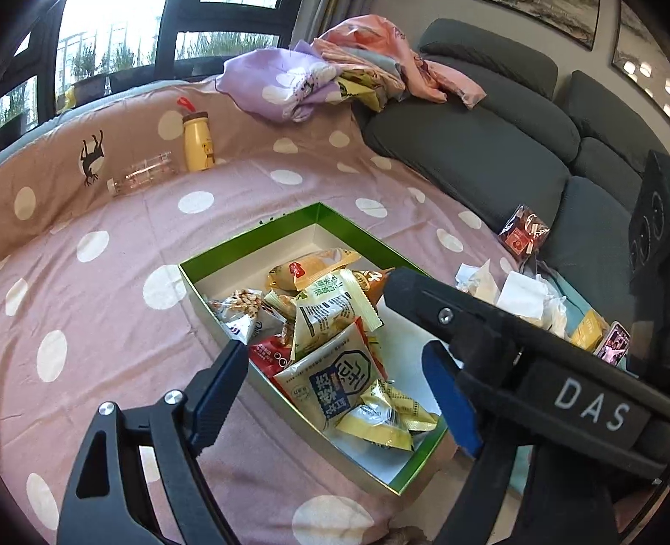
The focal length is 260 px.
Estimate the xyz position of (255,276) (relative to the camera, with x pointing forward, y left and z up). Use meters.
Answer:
(0.315, 0.098, -0.005)

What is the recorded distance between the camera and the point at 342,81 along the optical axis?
567 mm

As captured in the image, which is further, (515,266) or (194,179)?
(515,266)

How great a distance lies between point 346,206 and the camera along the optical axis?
489mm

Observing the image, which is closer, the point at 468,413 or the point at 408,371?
the point at 468,413

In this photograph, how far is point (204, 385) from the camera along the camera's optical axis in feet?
0.262

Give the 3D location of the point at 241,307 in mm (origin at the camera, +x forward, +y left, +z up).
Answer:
(230, 86, -32)

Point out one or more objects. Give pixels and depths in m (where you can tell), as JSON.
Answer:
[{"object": "grey sofa", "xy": [486, 158], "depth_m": 0.609}, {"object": "green box", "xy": [252, 239], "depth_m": 0.280}, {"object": "clear bottle", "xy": [141, 175]}, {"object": "yellow bottle", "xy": [196, 143], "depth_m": 0.459}, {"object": "red packet", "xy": [523, 235], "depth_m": 0.522}]

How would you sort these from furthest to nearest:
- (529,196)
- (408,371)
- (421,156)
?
(421,156) > (529,196) > (408,371)

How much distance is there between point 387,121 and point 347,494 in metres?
0.910

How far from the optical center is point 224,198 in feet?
1.376

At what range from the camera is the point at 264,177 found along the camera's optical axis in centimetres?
49.7

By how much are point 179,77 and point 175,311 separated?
1187 millimetres

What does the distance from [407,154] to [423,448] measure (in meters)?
0.759

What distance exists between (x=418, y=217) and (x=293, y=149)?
375 millimetres

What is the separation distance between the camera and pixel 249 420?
198mm

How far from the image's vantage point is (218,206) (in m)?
0.401

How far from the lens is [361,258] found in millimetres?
330
